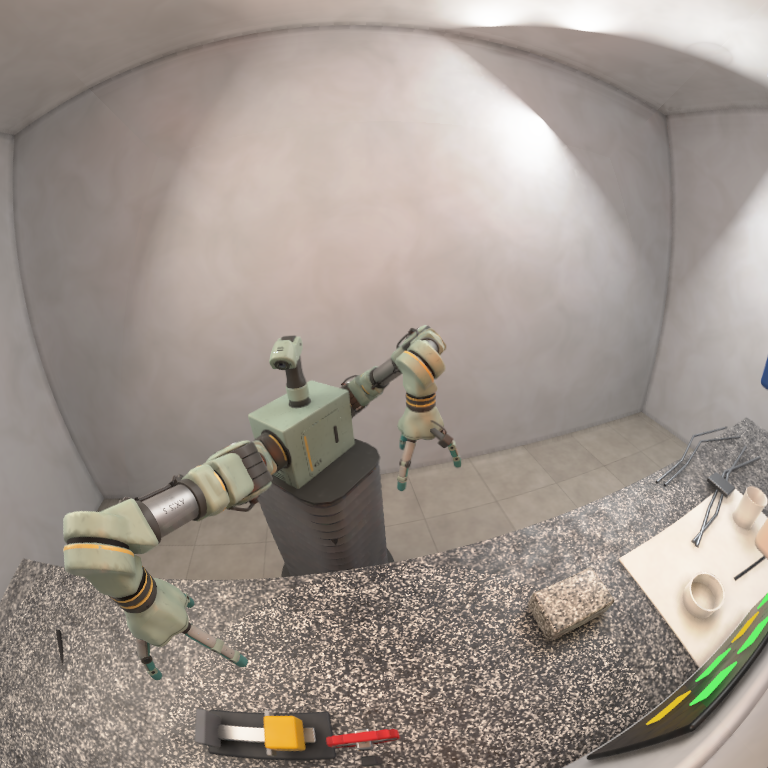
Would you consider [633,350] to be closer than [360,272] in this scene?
No

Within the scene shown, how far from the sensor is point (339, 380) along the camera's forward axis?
6.623 ft

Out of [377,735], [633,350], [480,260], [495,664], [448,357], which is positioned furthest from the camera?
[633,350]

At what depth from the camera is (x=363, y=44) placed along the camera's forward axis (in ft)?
3.89

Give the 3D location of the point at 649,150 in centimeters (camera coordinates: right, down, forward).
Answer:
(220.9, -194.3, 166.0)

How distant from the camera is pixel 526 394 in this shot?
2345mm

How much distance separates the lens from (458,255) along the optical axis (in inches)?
72.12

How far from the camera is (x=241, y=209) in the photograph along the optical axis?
150.1 centimetres

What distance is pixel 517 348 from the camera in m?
2.17

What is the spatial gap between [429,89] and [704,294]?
2657 mm

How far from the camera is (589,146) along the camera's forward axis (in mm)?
1623

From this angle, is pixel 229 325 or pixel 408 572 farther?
pixel 229 325

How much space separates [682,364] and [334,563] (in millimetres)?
3231

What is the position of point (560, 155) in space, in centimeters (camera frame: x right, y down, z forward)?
(117.0, -151.5, 163.8)

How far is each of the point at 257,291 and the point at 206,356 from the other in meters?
0.50

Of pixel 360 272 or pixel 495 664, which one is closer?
pixel 495 664

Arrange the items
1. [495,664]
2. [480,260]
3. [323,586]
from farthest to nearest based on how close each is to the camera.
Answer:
1. [480,260]
2. [323,586]
3. [495,664]

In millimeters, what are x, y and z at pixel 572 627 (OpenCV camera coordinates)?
(412, 533, 512)

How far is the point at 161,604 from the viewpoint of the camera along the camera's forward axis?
26.3 cm

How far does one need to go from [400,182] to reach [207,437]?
6.476 ft

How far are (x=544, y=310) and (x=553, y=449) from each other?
1.14 meters

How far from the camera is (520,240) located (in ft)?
6.08

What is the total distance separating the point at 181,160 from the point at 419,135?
52.12 inches
